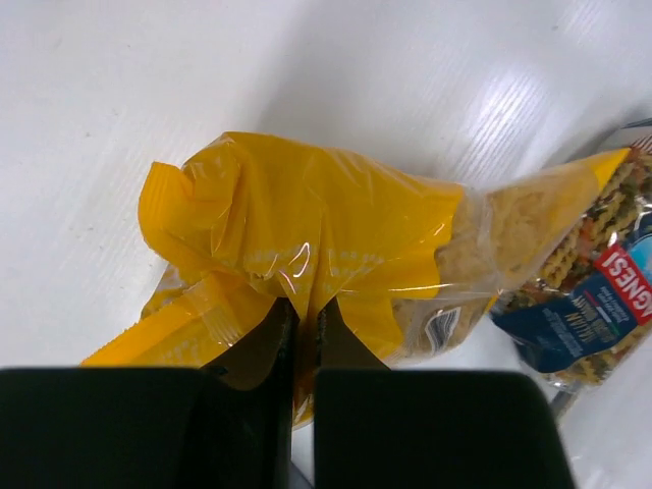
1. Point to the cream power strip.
This image doesn't seem to have a cream power strip in it.
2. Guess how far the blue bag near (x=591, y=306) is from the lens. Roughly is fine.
Somewhere near 11 inches.
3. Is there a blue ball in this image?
No.
